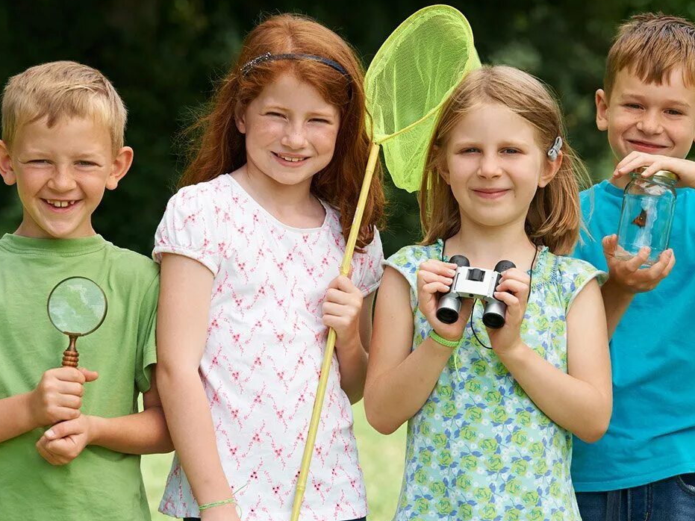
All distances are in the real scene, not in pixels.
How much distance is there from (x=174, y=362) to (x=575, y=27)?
15.1 m

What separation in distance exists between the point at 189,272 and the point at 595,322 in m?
1.11

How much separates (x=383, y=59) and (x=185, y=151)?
0.74 meters

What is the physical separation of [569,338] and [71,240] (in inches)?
53.7

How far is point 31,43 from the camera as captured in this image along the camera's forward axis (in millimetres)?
14387

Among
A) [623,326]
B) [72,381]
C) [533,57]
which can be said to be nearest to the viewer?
[72,381]

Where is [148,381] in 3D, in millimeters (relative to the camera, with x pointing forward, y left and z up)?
(3027, 539, -326)

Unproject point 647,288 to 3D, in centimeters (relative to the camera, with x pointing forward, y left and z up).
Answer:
(311, -83, -8)

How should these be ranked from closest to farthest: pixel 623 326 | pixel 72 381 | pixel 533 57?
pixel 72 381, pixel 623 326, pixel 533 57

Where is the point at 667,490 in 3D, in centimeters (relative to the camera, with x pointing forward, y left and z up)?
(322, -92, -66)

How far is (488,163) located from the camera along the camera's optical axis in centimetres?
300

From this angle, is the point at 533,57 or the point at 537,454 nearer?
the point at 537,454

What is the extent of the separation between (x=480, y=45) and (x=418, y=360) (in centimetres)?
1344

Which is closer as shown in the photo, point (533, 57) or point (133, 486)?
point (133, 486)

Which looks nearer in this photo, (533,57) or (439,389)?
(439,389)

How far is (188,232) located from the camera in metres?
3.03

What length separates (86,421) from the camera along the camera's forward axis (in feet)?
9.27

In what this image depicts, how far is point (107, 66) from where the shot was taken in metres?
14.9

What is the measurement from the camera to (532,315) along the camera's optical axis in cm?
301

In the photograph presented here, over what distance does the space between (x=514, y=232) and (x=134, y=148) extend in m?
12.7

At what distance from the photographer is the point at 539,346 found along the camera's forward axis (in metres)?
2.98

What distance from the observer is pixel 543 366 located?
9.38 feet

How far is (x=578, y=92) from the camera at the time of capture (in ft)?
52.3
